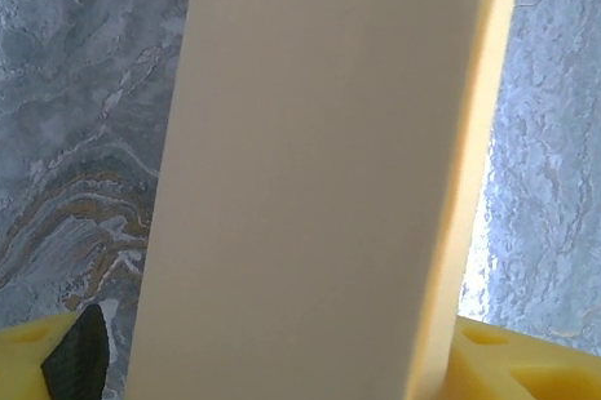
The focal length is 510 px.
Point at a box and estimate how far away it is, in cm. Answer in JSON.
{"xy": [319, 163], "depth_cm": 6.5}
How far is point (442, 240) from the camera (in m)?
0.061
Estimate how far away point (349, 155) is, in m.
0.064
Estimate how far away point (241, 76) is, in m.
0.068
